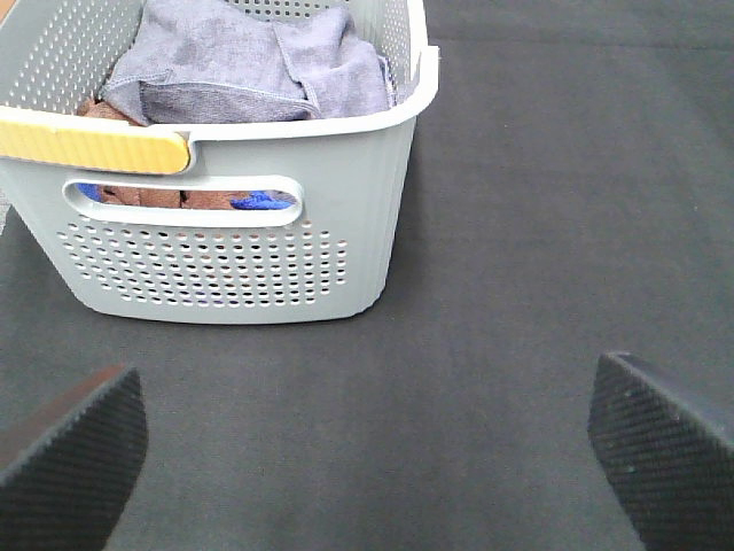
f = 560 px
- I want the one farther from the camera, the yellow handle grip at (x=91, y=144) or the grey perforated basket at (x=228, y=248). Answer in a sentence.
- Between the yellow handle grip at (x=91, y=144) and the grey perforated basket at (x=228, y=248), the more distant from the lens is the grey perforated basket.
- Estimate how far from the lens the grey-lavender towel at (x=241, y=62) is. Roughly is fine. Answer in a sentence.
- The grey-lavender towel at (x=241, y=62) has a depth from the camera of 514 millimeters.
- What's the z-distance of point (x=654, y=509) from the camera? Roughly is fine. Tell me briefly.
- The scene depth at point (x=654, y=509) is 100 millimeters.
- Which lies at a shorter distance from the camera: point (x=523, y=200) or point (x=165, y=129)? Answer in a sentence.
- In this photo, of point (x=523, y=200) and point (x=165, y=129), the one closer to the camera is point (x=165, y=129).
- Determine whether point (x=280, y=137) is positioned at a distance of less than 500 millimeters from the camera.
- Yes
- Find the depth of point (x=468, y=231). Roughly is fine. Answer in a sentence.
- Seen from the camera, point (x=468, y=231) lies at a depth of 483 millimeters.
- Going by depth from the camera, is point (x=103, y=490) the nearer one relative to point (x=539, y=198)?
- Yes
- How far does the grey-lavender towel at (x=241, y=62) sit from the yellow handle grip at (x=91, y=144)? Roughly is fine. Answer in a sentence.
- Going straight from the yellow handle grip at (x=91, y=144) to the grey-lavender towel at (x=241, y=62) covers 283 millimeters.
